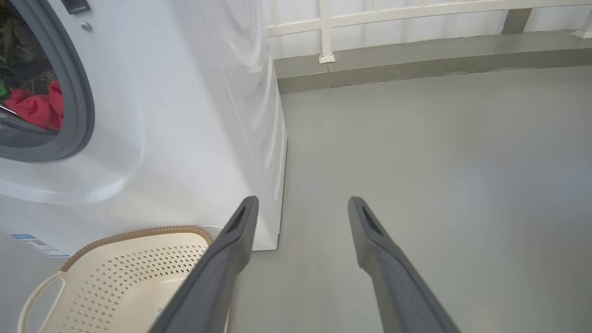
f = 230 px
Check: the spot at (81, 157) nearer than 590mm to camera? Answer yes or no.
Yes

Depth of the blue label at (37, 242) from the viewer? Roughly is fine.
459mm

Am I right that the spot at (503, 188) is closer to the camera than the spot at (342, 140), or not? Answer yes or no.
Yes

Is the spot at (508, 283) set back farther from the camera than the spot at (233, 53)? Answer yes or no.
Yes

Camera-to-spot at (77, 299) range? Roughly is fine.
367mm

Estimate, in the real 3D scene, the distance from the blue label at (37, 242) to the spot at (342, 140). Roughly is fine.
756mm

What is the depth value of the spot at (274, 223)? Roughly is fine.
439mm

